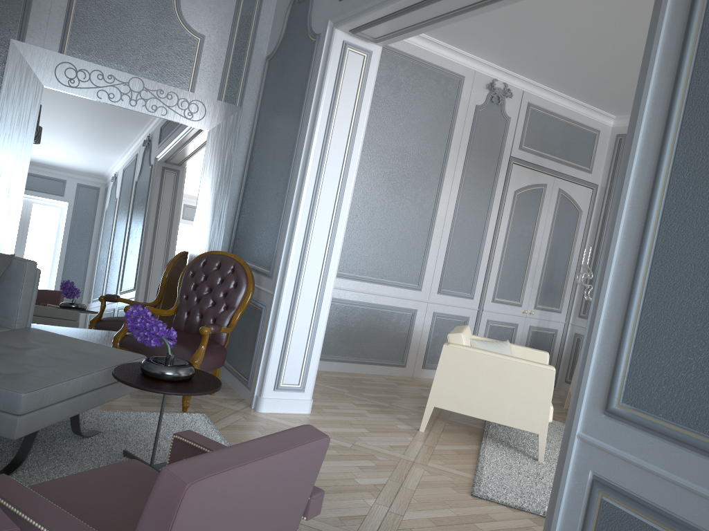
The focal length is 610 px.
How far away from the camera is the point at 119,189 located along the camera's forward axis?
3789 mm

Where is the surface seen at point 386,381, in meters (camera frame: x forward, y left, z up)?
(4.89, -0.26, -1.01)

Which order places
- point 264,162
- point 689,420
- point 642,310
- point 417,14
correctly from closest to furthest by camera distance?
point 689,420 < point 642,310 < point 417,14 < point 264,162

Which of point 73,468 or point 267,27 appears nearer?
point 73,468

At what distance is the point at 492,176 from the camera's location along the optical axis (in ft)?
17.8

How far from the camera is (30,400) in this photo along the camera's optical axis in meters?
1.99

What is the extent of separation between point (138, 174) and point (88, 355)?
1.61 metres

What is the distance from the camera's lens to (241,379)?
367 cm

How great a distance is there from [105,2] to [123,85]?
50cm

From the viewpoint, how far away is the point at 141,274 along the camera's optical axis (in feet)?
12.7

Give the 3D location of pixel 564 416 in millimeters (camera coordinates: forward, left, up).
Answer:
(4909, -1680, -1295)

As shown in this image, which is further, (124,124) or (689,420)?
(124,124)

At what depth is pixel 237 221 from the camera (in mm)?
4223

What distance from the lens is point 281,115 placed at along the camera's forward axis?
12.6ft

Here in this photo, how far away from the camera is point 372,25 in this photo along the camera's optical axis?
3212 mm

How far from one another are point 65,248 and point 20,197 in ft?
1.23

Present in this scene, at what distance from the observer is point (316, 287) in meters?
3.54

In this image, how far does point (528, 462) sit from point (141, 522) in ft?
9.47

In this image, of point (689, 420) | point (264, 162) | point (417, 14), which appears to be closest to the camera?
point (689, 420)

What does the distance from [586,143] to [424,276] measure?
2.22 meters

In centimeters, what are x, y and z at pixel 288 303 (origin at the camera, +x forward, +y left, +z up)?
(347, 37, -28)

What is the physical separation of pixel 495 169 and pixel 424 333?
1579 mm

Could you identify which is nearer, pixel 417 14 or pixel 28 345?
pixel 28 345
